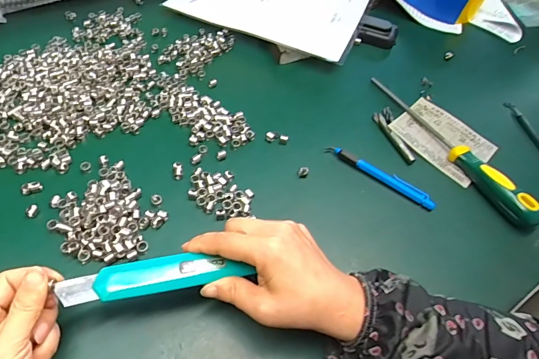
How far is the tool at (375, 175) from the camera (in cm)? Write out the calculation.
Opposite edges: (330, 147), (435, 208)
True size across the view ≈ 13.5 cm
Size in pixels = √((435 − 330)² + (208 − 147)²) = 121 px
Focal length ≈ 370 px
Depth = focal length × true size / size in pixels = 370 × 13.5 / 121 = 41.3 cm
